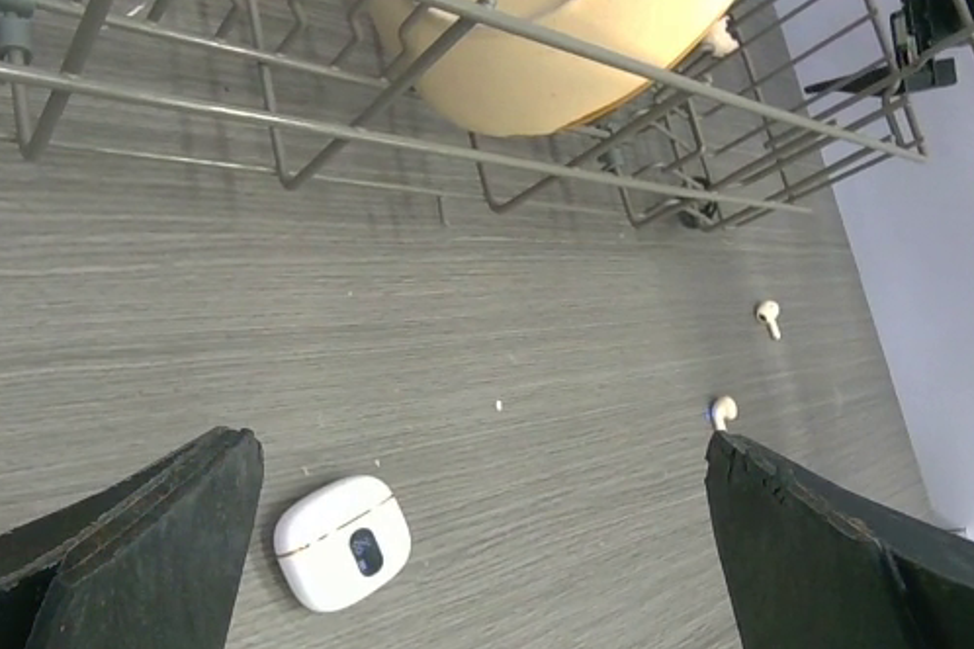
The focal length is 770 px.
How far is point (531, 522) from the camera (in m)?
0.385
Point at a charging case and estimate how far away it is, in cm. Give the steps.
Position in the image: (345, 540)
Edges: (284, 572), (401, 514)
Size in pixels = sqrt((401 - 284)**2 + (572 - 514)**2) = 131 px
Actual size ~ 5.1 cm
Depth = focal length * actual size / size in pixels = 770 * 5.1 / 131 = 30.0 cm
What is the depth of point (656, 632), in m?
0.424
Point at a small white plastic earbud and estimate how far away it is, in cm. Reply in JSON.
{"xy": [765, 313], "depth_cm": 59.2}
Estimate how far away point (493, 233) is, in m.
0.423
